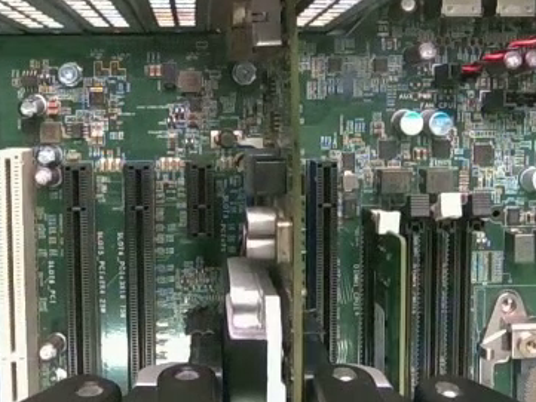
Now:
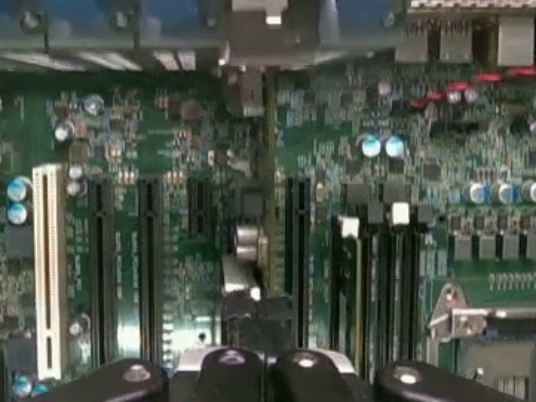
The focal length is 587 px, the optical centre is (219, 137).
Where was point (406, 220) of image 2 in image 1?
[457, 212]
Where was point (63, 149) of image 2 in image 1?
[31, 128]
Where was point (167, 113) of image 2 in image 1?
[159, 84]
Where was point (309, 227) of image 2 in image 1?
[336, 224]
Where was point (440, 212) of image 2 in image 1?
[494, 205]
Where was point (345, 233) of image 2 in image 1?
[382, 229]
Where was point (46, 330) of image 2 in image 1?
[10, 352]
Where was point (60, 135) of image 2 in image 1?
[27, 110]
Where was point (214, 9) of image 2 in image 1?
out of view
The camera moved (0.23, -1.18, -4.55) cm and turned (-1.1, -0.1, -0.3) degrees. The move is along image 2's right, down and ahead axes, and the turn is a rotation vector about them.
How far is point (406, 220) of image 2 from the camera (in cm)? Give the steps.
Same point in image 1: (457, 212)
Lens distortion: small
Corrected for the turn = (457, 212) rotated by (1.1, 0.1, 0.3) degrees = (457, 202)
Parallax in x = 457 − 406 = 51 px
Pixels from centre = 457 − 219 = 238 px
Depth = (focal length × move right − pixels from centre × move ahead) ÷ parallax = (587 × 0.23 − 238 × (-4.55)) ÷ 51 = (135.01 − (-1082.9)) ÷ 51 = 1217.91 ÷ 51 = 23.9 cm
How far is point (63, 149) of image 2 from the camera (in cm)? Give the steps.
Same point in image 1: (31, 128)
Lens distortion: small
Corrected for the turn = (31, 128) rotated by (1.1, 0.1, 0.3) degrees = (32, 116)
Parallax in y = 116 − 149 = -33 px
Pixels from centre = 116 − 137 = -21 px
Depth = (focal length × move down − pixels from centre × move ahead) ÷ parallax = (587 × (-1.18) − (-21) × (-4.55)) ÷ (-33) = (-692.66 − 95.55) ÷ (-33) = -788.21 ÷ (-33) = 23.9 cm
